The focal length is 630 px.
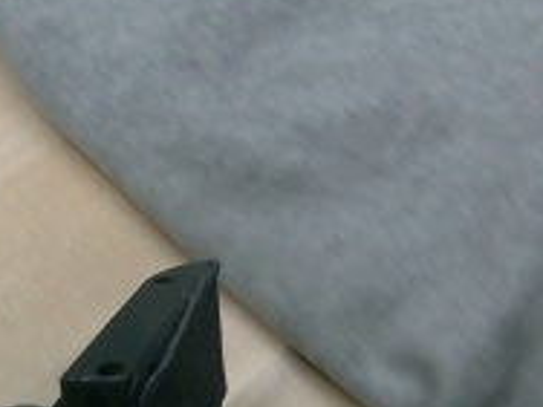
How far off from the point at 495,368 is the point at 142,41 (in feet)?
0.393

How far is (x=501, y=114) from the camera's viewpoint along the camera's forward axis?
15.6 cm

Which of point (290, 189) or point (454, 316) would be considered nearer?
point (454, 316)

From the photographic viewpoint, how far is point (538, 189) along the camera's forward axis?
136 millimetres

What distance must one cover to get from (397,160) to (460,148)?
17 mm

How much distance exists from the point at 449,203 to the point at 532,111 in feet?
0.147

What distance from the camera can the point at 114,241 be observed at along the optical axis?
0.142 metres

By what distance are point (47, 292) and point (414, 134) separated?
3.48 inches

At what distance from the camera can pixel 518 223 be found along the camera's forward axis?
0.418ft

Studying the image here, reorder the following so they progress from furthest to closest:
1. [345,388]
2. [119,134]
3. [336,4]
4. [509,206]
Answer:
[336,4] > [119,134] > [509,206] > [345,388]

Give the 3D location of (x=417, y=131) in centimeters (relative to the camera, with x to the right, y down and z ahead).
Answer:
(3.5, -1.7, 14.9)

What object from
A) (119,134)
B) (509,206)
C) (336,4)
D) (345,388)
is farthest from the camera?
(336,4)

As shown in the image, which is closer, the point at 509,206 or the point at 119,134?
the point at 509,206

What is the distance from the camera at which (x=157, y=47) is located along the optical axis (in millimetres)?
168

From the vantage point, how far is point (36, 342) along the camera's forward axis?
5.04 inches

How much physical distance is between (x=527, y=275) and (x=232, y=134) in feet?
0.230

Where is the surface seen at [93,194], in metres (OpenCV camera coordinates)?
(-0.040, -0.002, 0.150)

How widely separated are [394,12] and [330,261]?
0.092 m

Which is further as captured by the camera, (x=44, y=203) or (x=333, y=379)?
(x=44, y=203)

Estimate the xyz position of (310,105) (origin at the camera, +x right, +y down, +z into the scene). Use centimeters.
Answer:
(1.0, -2.4, 15.4)

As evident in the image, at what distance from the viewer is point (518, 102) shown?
0.158 m

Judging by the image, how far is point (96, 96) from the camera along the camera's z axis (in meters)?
0.160

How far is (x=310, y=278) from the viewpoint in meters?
0.115
